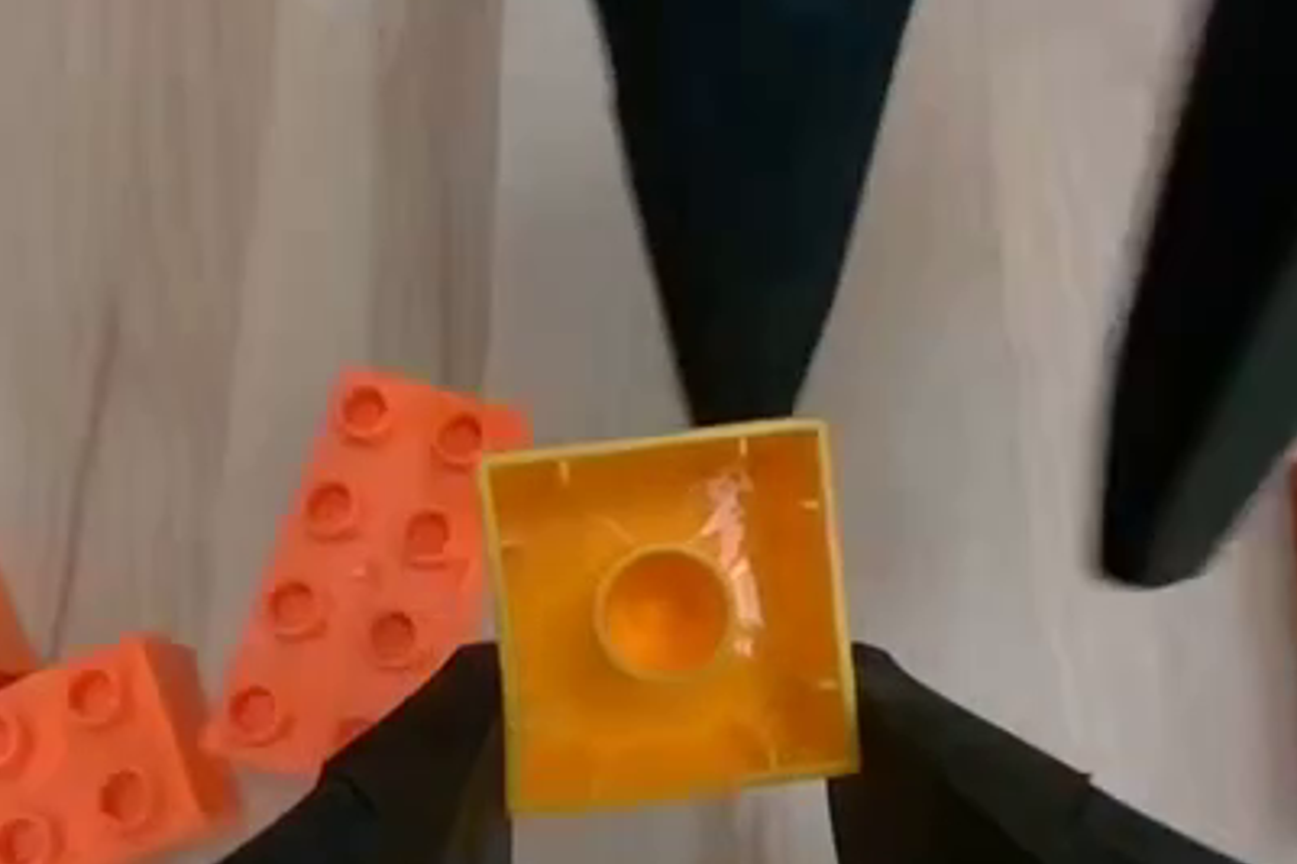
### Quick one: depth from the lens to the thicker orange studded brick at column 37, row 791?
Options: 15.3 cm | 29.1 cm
15.3 cm

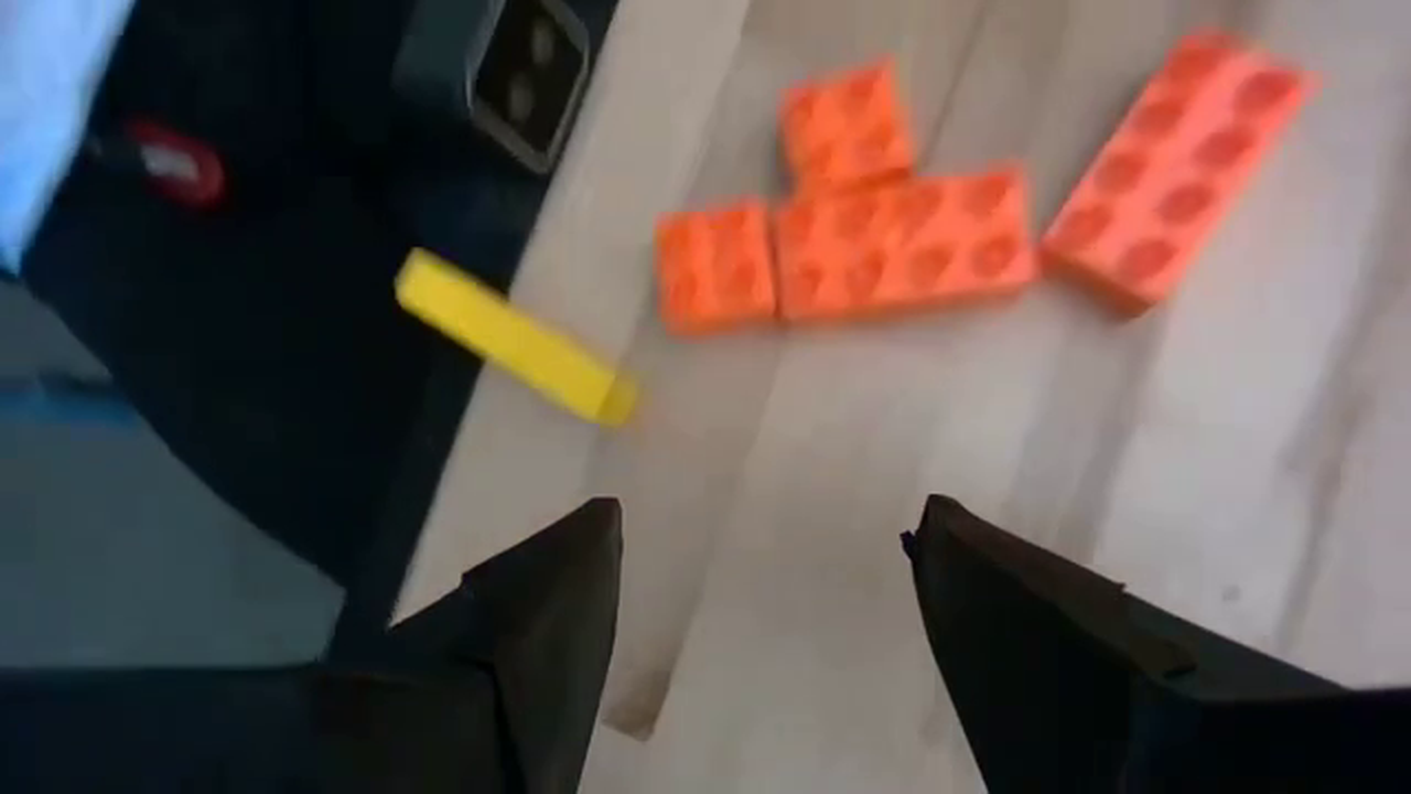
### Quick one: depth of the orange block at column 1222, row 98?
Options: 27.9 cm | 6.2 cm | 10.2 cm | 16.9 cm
16.9 cm

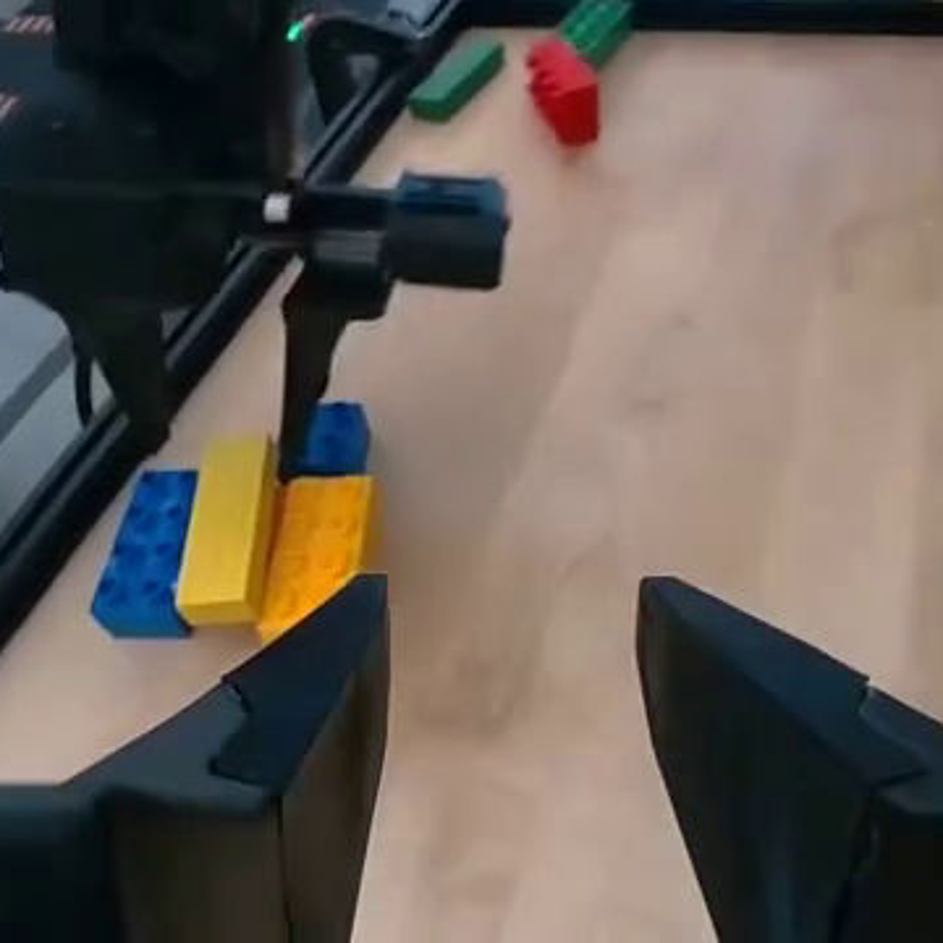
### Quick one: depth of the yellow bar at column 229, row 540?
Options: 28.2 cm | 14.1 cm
28.2 cm

